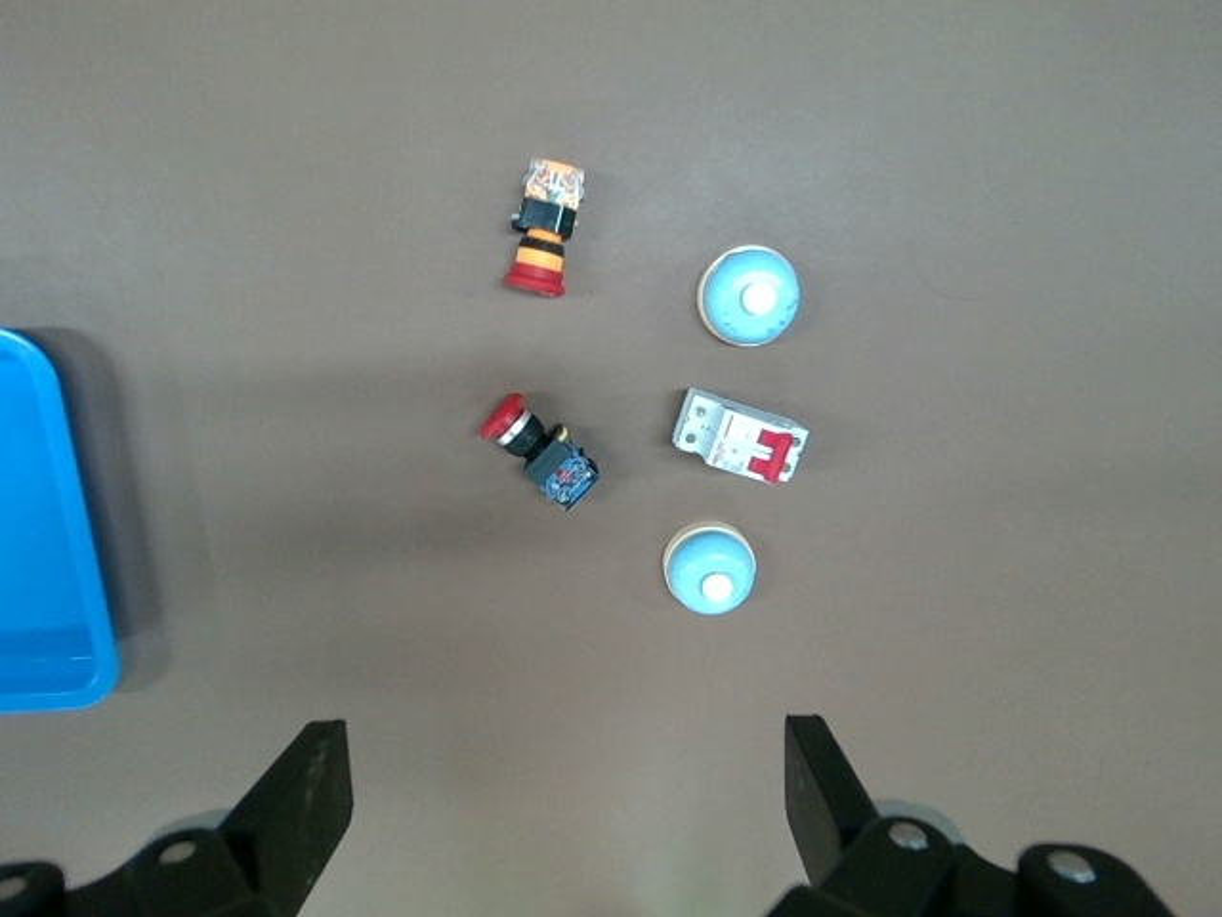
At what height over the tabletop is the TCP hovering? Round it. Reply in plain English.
I'd estimate 35 centimeters.
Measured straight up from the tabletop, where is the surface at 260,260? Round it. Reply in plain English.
Its height is 0 centimeters.
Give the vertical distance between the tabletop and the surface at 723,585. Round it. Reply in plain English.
It's 4 centimeters up.
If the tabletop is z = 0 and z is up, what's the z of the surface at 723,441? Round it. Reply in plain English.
It's 6 centimeters up.
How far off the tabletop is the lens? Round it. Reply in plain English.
It's 49 centimeters up.
